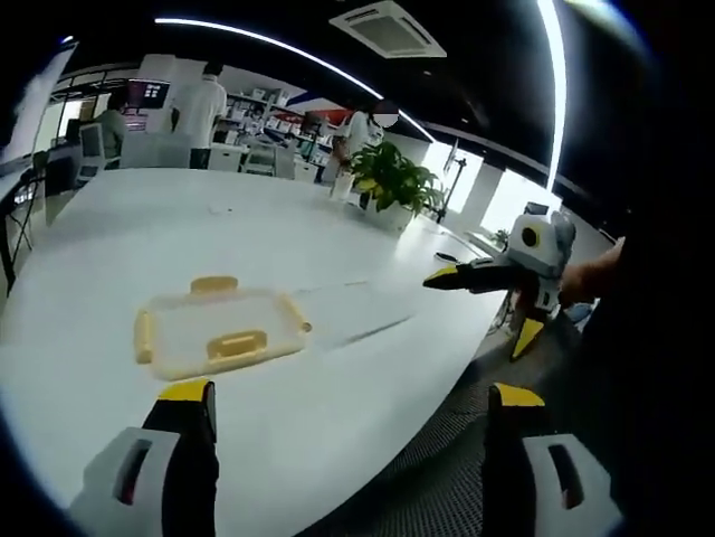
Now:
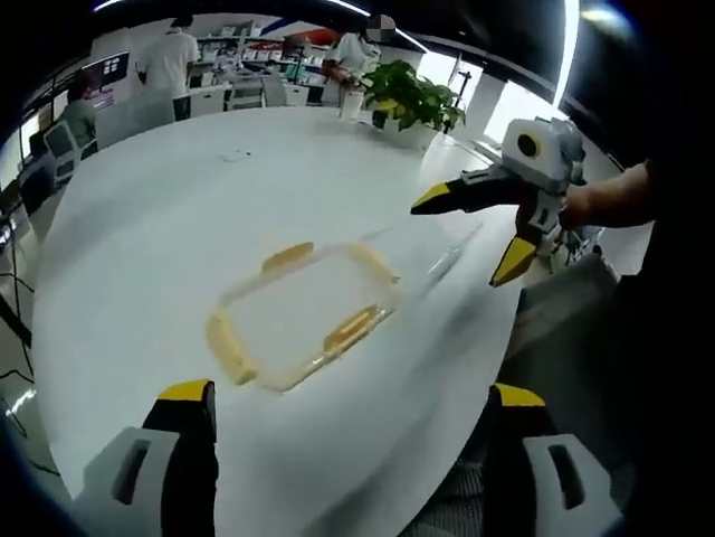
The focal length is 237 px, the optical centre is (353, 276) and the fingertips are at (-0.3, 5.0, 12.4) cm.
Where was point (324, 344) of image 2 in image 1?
[208, 351]
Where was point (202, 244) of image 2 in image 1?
[162, 263]
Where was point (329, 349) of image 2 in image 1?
[213, 358]
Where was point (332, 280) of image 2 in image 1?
[247, 315]
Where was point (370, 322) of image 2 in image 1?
[261, 350]
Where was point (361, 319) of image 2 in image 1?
[245, 340]
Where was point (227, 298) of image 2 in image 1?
[158, 300]
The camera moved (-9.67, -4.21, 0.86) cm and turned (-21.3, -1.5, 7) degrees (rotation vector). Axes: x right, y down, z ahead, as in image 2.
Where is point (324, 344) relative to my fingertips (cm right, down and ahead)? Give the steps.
Same point in image 1: (208, 351)
Lens distortion: too large to triangulate
Depth ≈ 18.0 cm
Right of the camera ≈ -2.3 cm
Down from the camera ≈ 5.3 cm
Offset = (right, down, depth) − fingertips = (-2.3, 5.3, 18.0) − (-0.3, 5.0, 12.4) = (-2.0, 0.3, 5.6) cm
Would the fingertips close on that exact spot? no
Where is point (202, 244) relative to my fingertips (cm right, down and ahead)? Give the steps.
Same point in image 1: (162, 263)
Lens distortion: too large to triangulate
Depth ≈ 24.3 cm
Right of the camera ≈ -18.3 cm
Down from the camera ≈ -3.9 cm
Offset = (right, down, depth) − fingertips = (-18.3, -3.9, 24.3) − (-0.3, 5.0, 12.4) = (-18.0, -8.9, 11.9) cm
Would the fingertips close on that exact spot? no
